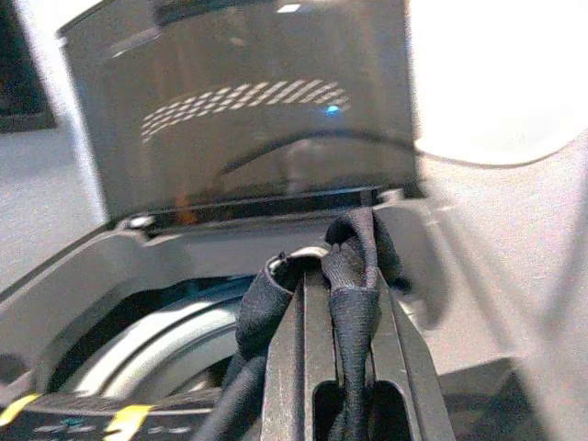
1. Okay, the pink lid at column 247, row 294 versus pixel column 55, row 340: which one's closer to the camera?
Not in the image
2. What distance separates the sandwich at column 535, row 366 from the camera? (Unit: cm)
Not visible
3. How far is the dark garment at column 354, row 267 located from pixel column 100, row 321? (Unit: cm)
49 cm
